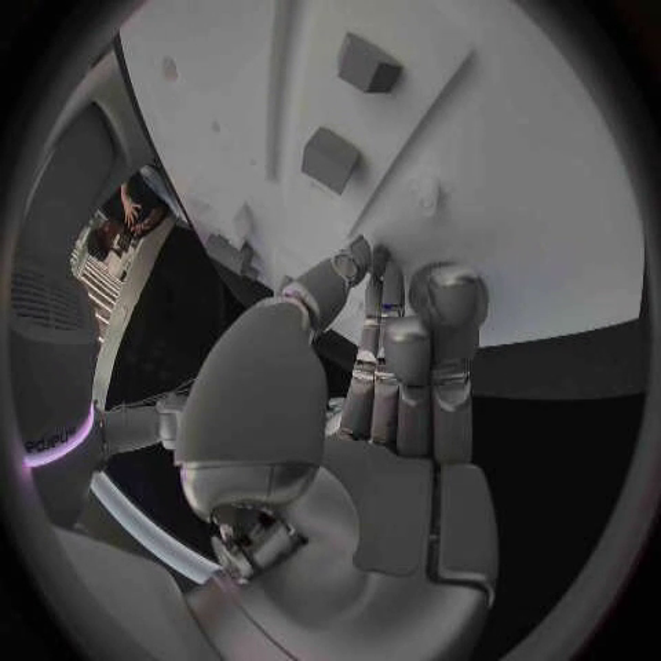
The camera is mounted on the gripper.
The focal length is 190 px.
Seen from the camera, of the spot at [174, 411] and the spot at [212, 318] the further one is the spot at [212, 318].
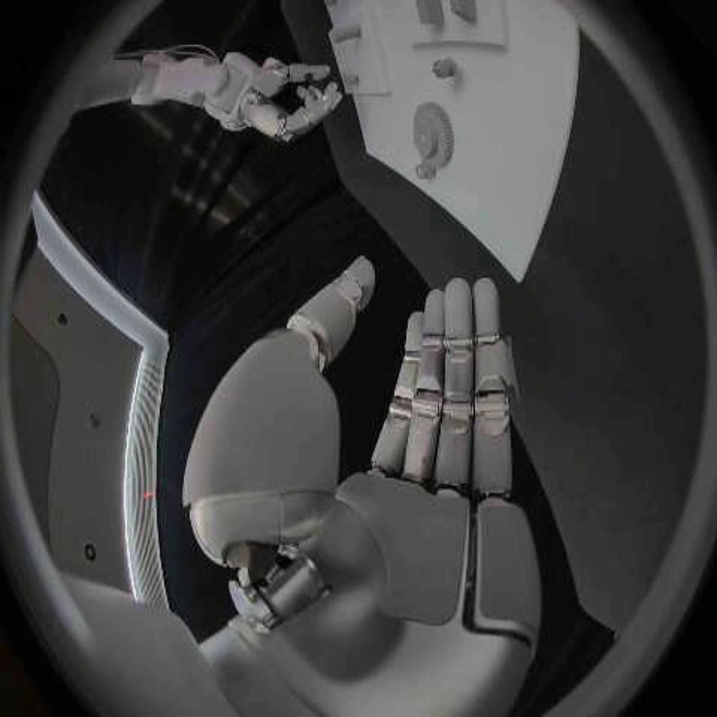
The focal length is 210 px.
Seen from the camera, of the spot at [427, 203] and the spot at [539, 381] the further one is the spot at [427, 203].
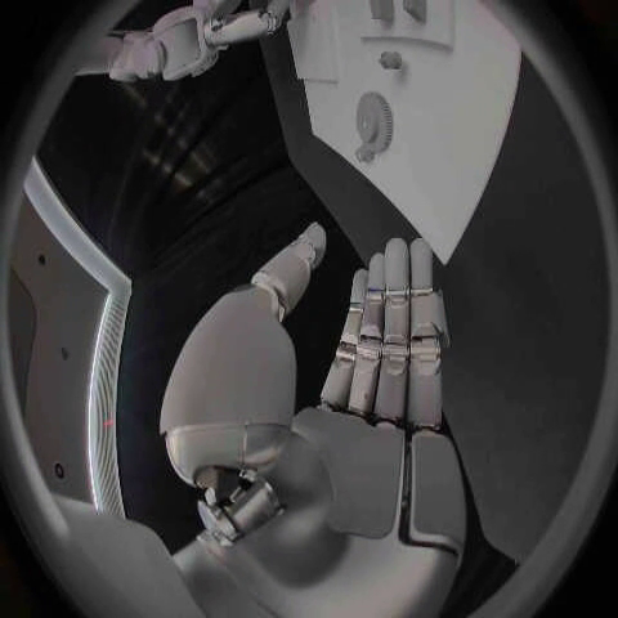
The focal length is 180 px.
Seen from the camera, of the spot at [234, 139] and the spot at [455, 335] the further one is the spot at [234, 139].
